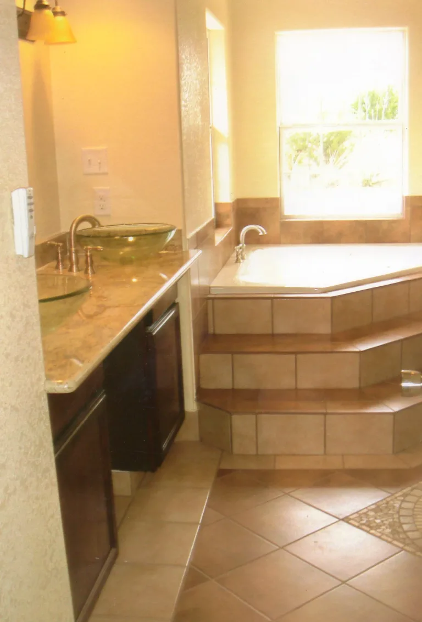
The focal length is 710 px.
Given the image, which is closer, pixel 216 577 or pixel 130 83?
pixel 216 577

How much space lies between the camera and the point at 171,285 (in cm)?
267

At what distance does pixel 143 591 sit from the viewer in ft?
6.77

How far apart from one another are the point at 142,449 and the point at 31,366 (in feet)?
4.14

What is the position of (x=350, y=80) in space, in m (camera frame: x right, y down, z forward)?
(0.94, -1.55, 4.79)

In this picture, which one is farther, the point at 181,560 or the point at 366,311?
the point at 366,311

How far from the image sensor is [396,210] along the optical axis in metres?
4.91

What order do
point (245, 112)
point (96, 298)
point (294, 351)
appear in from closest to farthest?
point (96, 298)
point (294, 351)
point (245, 112)

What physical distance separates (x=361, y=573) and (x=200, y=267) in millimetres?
1631

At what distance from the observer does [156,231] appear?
2.58 metres

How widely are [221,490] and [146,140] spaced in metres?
1.40

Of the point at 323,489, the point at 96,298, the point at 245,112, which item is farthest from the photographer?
the point at 245,112

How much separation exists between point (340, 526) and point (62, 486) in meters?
1.20

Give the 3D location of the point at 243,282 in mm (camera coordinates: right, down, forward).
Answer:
(164, -148, 3629)

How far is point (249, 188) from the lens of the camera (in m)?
4.89

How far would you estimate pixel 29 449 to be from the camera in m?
1.28

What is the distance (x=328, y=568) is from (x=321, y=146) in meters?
3.32

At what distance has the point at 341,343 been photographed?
330cm

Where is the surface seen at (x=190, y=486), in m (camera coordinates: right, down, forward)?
(-0.08, 0.67, 2.73)

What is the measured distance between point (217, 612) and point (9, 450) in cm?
106

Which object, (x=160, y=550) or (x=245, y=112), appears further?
(x=245, y=112)

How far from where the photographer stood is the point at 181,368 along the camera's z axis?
2.94 m

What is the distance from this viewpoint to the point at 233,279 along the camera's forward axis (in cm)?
370
